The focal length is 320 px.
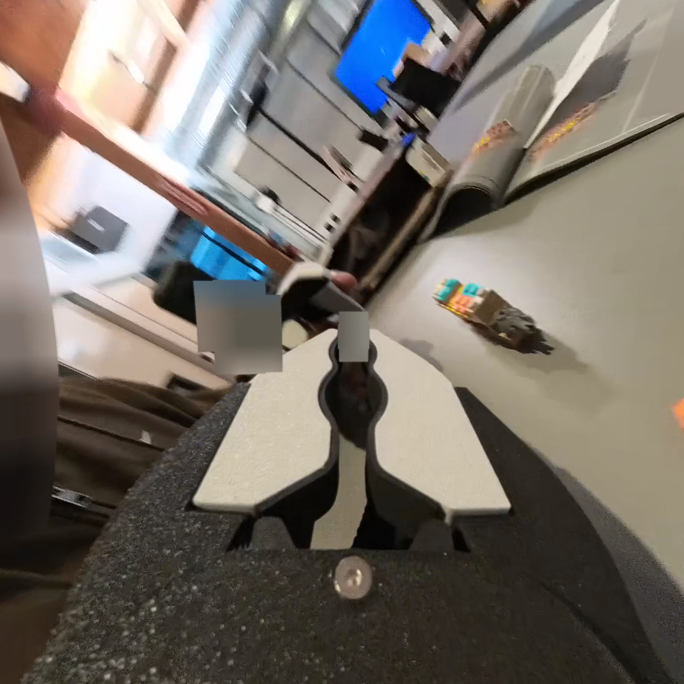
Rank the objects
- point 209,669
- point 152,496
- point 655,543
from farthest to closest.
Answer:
1. point 655,543
2. point 152,496
3. point 209,669

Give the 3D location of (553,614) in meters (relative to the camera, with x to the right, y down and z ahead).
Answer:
(0.031, 0.040, 0.044)

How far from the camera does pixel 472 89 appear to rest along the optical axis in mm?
633

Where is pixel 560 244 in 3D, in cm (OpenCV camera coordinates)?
(13.7, -6.0, 19.7)

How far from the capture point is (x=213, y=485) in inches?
2.64

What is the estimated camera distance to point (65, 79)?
2.548 meters

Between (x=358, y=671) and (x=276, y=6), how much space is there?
6054 mm

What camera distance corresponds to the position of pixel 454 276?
0.296m

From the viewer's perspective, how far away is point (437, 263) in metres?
0.343

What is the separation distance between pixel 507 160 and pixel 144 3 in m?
4.777

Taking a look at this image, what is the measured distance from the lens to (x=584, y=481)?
116 mm

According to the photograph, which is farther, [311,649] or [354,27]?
[354,27]

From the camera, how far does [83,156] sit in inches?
138.42

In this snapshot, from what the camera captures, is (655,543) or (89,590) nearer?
(89,590)

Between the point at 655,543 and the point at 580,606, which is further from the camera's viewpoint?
the point at 655,543

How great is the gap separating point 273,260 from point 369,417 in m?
2.973

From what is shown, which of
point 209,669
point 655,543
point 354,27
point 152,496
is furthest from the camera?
point 354,27

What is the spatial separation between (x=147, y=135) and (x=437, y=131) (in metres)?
4.607

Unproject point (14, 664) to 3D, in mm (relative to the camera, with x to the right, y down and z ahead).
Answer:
(-174, 172, 172)

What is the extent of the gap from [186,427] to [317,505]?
1.198 ft

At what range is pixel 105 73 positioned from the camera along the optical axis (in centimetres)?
344.8

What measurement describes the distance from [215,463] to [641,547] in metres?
0.128

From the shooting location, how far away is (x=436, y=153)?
45.7 centimetres
